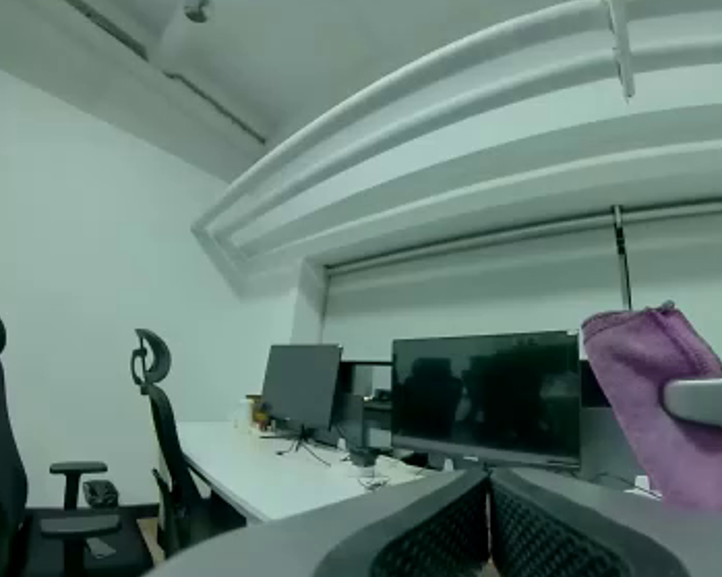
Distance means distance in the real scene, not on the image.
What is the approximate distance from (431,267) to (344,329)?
672 mm

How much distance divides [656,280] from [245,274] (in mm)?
2668

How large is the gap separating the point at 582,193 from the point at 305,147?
3.782ft

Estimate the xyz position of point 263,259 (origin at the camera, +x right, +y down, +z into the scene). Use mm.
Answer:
(-731, -218, 2478)

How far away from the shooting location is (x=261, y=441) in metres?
1.414

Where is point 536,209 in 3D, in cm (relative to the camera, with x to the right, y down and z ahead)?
(67.6, -33.6, 110.0)

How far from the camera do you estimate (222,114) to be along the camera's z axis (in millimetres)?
2656

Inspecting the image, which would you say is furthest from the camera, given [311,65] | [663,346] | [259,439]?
[311,65]

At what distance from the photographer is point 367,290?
1.863 m

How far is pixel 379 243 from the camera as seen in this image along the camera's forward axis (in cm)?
168.1

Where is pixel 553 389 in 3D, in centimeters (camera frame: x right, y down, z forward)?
(45.0, 24.8, 62.7)

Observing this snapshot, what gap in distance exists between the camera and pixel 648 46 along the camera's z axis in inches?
21.38

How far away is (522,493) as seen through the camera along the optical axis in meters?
0.071

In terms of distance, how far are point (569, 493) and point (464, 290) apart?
4.550 feet

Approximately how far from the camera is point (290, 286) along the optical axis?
2077 millimetres

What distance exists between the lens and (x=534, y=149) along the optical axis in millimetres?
1044

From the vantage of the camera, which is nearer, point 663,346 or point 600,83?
point 663,346

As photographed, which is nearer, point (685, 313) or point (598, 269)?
point (685, 313)

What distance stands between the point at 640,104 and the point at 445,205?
0.881m

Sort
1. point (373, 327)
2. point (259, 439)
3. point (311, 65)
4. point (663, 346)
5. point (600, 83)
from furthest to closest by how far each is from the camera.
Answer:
point (311, 65) → point (373, 327) → point (259, 439) → point (600, 83) → point (663, 346)

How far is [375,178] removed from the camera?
1.565 m

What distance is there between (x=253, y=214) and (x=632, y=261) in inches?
81.43

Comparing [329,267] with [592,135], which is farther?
[329,267]
